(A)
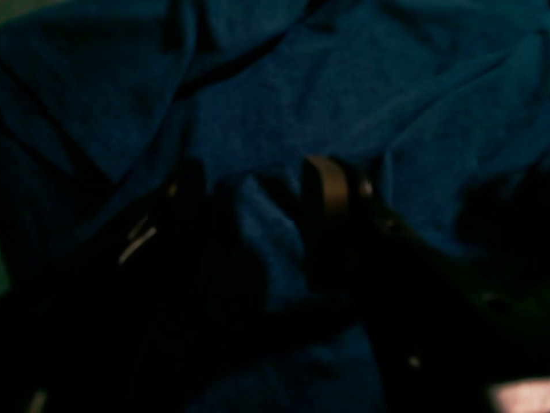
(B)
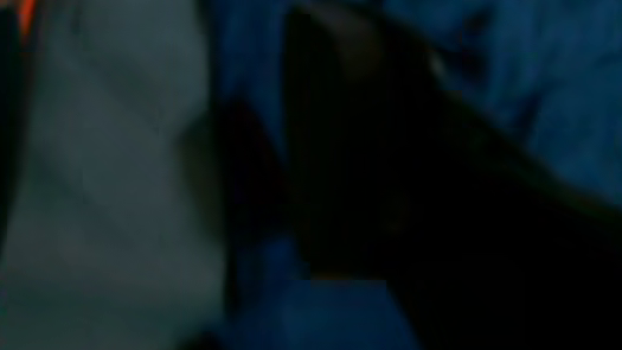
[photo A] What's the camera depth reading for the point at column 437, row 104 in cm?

19.8

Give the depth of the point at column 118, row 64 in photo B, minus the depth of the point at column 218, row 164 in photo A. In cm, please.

3.8

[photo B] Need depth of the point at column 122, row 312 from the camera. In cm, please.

21.5

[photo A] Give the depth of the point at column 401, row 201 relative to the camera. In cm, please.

18.6

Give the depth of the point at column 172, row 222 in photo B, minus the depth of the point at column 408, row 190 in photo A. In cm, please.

4.2

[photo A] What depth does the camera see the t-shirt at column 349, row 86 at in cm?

20.3

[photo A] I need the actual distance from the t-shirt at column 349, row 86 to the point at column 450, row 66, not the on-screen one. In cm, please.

7.5

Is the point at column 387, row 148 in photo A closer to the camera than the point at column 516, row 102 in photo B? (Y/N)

Y

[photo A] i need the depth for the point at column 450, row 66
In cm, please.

21.7

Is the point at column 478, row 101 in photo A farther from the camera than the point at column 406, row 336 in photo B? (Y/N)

N

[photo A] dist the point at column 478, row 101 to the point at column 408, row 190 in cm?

7.9

